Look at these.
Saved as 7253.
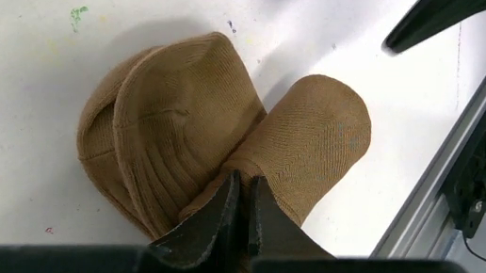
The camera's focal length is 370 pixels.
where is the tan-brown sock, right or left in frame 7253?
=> left
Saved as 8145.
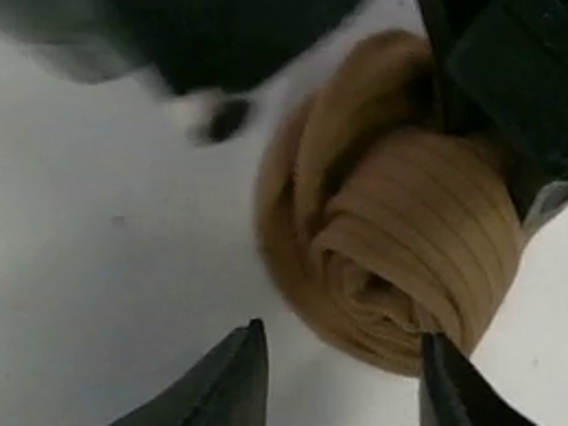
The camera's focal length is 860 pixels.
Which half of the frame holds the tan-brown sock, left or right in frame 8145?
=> right
